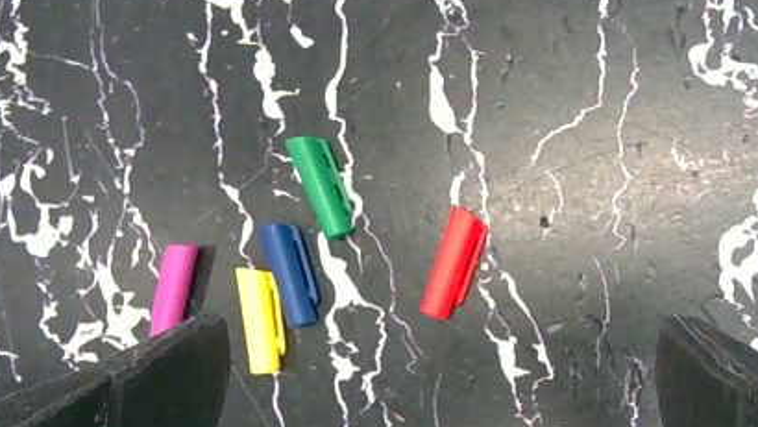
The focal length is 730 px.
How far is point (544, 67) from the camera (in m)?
0.273
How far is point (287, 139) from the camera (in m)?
0.290
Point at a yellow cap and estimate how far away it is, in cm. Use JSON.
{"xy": [254, 285], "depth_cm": 28.1}
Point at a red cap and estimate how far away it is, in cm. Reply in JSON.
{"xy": [464, 239], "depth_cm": 26.6}
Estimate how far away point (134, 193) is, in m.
0.301
